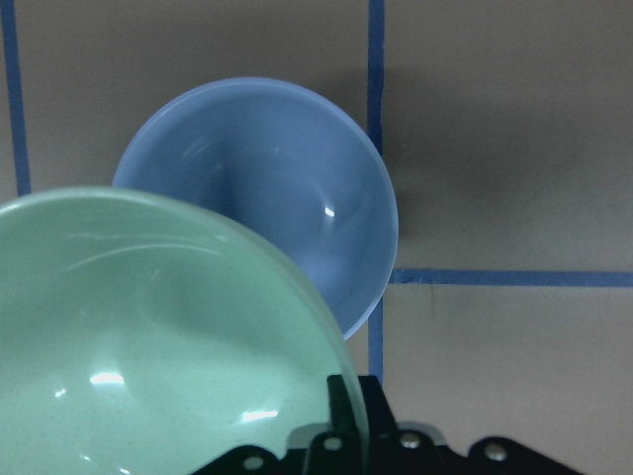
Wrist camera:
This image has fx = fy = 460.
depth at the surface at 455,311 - 12.1 in
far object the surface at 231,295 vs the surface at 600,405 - the surface at 600,405
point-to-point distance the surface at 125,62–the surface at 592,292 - 13.1 in
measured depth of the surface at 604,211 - 11.3 in
